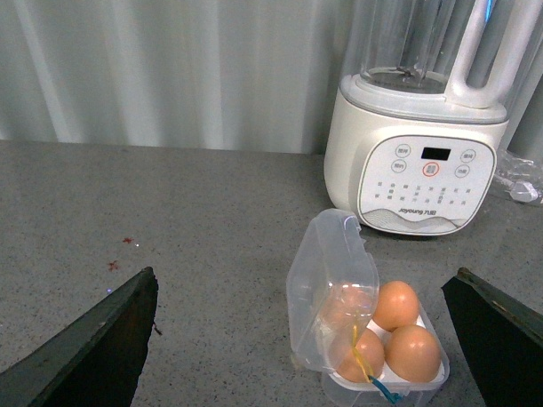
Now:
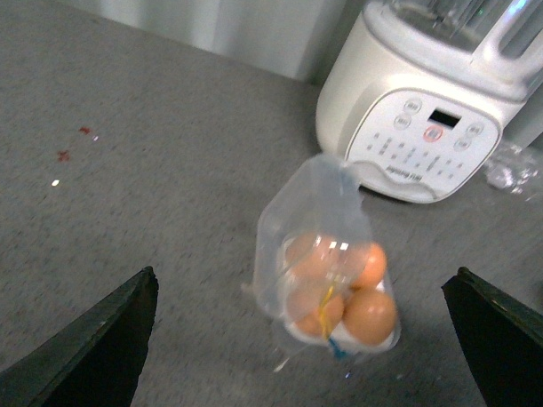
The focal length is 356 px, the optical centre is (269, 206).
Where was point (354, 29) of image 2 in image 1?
[336, 102]
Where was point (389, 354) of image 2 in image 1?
[449, 390]
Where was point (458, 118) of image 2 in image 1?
[448, 150]
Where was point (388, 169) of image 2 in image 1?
[402, 210]
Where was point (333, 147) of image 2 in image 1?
[346, 203]
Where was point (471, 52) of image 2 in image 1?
[442, 92]
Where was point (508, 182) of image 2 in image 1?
[534, 194]
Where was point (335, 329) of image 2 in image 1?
[381, 371]
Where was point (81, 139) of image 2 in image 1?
[125, 249]
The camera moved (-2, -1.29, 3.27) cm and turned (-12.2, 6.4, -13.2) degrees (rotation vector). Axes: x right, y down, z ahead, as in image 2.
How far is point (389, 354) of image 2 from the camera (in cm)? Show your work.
Same point in image 1: (449, 390)
Lens distortion: small
Corrected for the turn = (449, 390) rotated by (12.2, -6.4, 13.2) degrees = (357, 324)
Parallax in x = 357 − 389 = -32 px
Pixels from centre = 357 − 269 = 88 px
Depth = (focal length × move right − pixels from centre × move ahead) ÷ parallax = (356 × (-2) − 88 × 3.27) ÷ (-32) = (-712 − 287.76) ÷ (-32) = -999.76 ÷ (-32) = 31.2 cm
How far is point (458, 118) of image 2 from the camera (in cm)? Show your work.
Same point in image 1: (448, 150)
Lens distortion: small
Corrected for the turn = (448, 150) rotated by (12.2, -6.4, 13.2) degrees = (424, 113)
Parallax in x = 424 − 458 = -34 px
Pixels from centre = 424 − 269 = 155 px
Depth = (focal length × move right − pixels from centre × move ahead) ÷ parallax = (356 × (-2) − 155 × 3.27) ÷ (-34) = (-712 − 506.85) ÷ (-34) = -1218.85 ÷ (-34) = 35.8 cm
